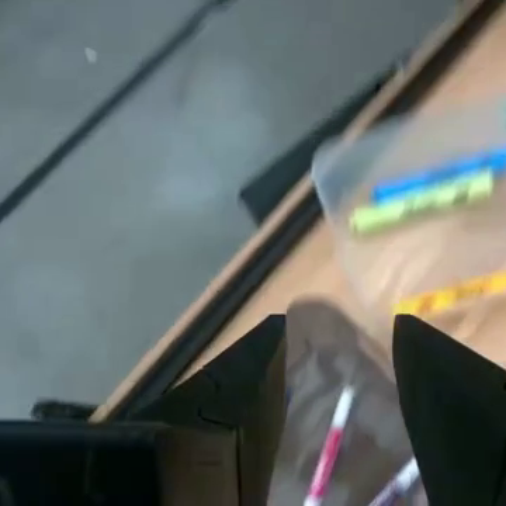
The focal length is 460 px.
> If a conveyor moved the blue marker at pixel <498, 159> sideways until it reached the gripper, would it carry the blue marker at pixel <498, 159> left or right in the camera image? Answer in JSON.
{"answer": "left"}
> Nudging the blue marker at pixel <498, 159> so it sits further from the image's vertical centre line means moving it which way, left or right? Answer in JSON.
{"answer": "right"}
